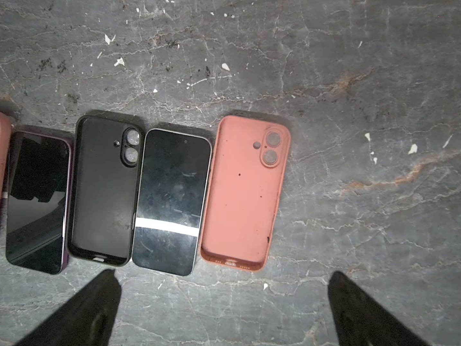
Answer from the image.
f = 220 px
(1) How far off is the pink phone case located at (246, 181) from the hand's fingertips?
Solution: 142 millimetres
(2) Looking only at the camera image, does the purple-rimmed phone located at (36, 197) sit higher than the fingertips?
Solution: yes
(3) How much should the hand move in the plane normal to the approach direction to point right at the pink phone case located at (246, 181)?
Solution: right: 21 millimetres and down: 38 millimetres
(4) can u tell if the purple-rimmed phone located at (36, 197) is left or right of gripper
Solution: left
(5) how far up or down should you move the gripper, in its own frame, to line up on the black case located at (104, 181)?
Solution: down: 42 millimetres
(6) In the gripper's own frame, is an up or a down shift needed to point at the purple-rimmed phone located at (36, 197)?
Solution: down
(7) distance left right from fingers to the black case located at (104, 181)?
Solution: left: 136 millimetres
